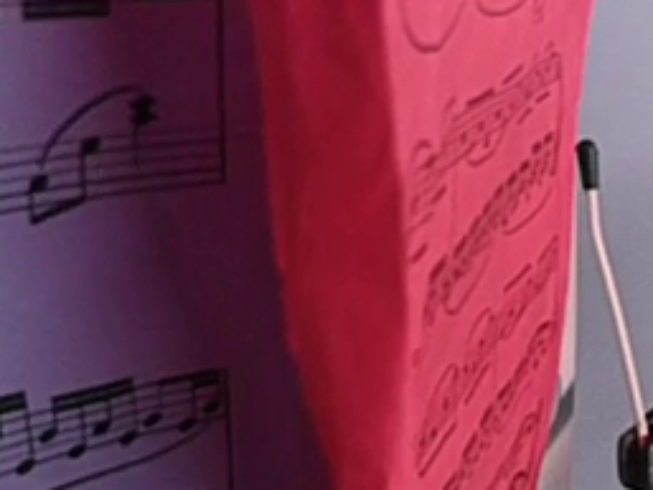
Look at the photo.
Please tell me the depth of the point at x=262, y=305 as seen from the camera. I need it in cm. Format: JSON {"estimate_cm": 10.2}
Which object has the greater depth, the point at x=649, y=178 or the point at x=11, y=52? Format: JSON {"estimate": "point at x=649, y=178"}
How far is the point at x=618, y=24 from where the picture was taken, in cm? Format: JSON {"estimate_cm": 67.6}
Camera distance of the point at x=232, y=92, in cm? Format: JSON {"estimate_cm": 9.2}
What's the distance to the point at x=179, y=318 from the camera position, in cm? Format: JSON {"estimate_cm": 9.4}
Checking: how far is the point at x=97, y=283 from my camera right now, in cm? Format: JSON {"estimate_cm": 8.6}
